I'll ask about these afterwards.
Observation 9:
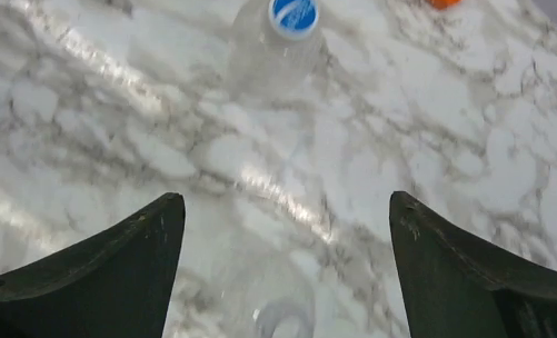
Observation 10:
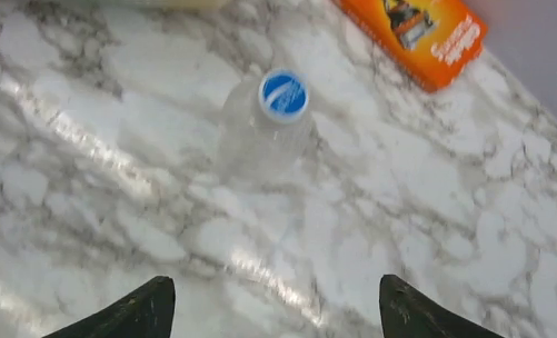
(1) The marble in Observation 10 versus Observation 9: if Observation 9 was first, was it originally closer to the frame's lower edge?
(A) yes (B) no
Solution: B
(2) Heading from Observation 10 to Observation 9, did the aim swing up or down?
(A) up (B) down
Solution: B
